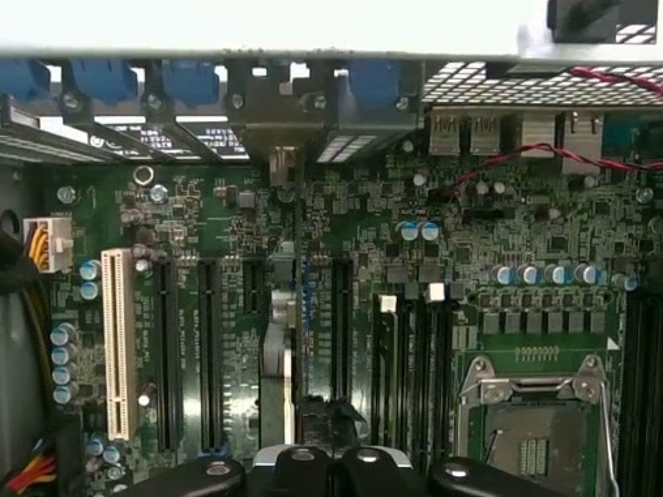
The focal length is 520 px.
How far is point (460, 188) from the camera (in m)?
0.237
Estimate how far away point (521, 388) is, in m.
0.247
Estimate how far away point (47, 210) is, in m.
0.234
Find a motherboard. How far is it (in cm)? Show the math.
Location: (226, 296)
Endpoints: (53, 314), (626, 323)
Apparent span = √((626 − 53)² + (323 − 314)²) = 573 px
Physical span ≈ 27.5 cm
Depth = focal length × physical span ÷ apparent span = 520 × 27.5 ÷ 573 = 25.0 cm
